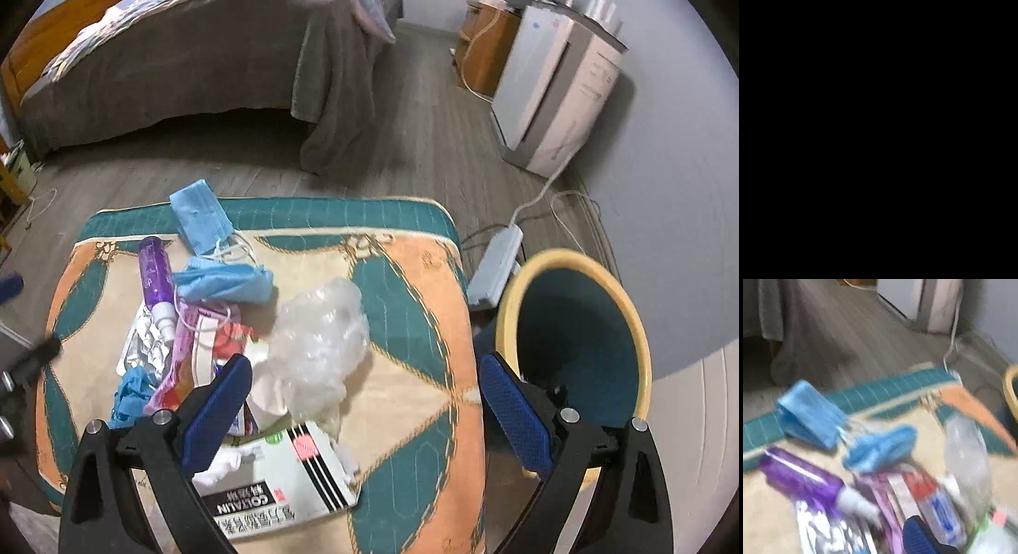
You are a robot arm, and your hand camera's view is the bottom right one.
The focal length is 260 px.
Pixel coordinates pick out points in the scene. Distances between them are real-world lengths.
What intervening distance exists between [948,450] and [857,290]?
1.40 m

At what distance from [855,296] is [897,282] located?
1.110 feet

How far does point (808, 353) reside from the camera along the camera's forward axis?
2.726 feet

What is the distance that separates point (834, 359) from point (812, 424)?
1.957ft

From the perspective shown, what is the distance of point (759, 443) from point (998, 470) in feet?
0.99

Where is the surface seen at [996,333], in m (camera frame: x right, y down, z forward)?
(0.510, -0.353, 0.966)

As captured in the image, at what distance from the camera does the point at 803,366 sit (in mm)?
776

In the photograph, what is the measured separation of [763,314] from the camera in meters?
0.54

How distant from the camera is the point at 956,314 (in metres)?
1.00

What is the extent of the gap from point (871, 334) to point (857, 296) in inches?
18.83

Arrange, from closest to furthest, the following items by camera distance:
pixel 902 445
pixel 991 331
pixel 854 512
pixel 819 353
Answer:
pixel 854 512 → pixel 902 445 → pixel 819 353 → pixel 991 331

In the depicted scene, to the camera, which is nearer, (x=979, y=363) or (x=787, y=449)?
(x=787, y=449)

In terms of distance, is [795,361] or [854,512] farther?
[795,361]

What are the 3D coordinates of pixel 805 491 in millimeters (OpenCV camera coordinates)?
(-68, 69, 222)

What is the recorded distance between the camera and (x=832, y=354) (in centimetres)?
84.5

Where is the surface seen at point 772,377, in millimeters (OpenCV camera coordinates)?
(-303, -116, 681)

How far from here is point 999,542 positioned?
0.22 m

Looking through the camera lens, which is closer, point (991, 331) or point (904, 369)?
point (904, 369)

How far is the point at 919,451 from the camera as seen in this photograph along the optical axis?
0.31 meters

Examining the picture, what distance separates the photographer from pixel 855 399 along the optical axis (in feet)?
1.09

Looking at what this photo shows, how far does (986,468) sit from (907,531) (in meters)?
0.19

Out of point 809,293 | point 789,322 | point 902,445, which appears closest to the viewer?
point 902,445

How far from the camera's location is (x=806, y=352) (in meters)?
0.84
